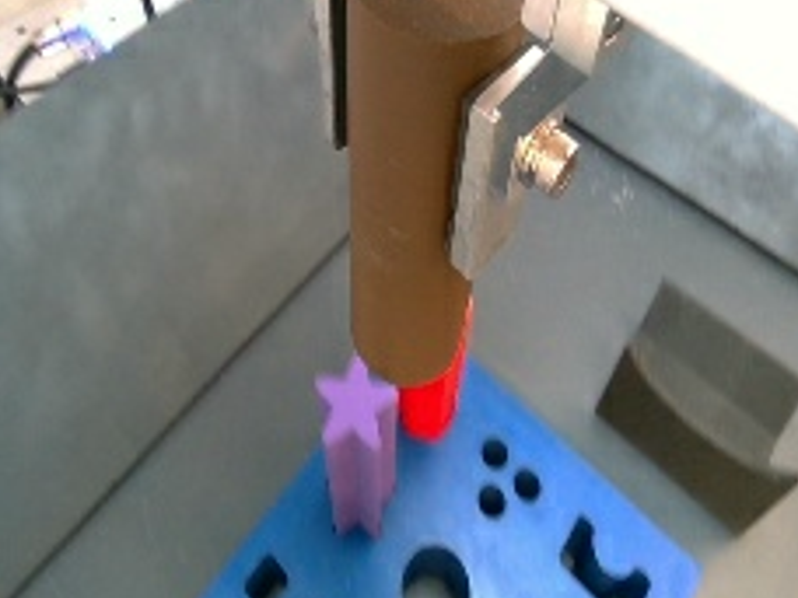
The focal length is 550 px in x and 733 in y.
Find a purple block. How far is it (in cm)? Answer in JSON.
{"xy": [362, 424], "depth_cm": 27.9}
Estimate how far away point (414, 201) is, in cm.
14.3
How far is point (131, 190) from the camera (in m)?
0.42
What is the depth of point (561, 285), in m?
0.51
